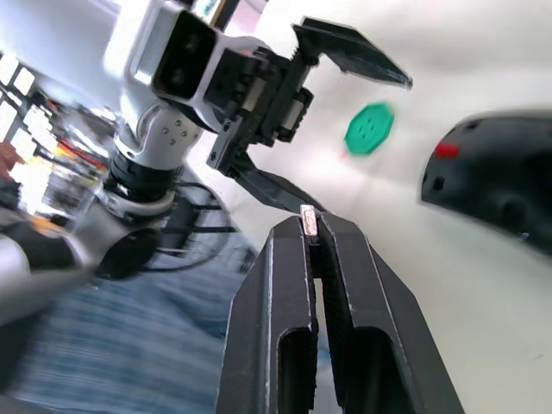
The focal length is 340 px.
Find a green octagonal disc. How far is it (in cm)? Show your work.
Pixel: (368, 129)
Opposite edges: (348, 149), (390, 107)
Size in the image = √((390 - 348)² + (149 - 107)²) = 59 px
Real size ≈ 4.6 cm
Depth = focal length × real size / size in the image = 340 × 4.6 / 59 = 26.5 cm
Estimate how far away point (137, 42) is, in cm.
17.7
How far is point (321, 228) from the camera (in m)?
0.089
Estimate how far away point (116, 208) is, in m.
0.306
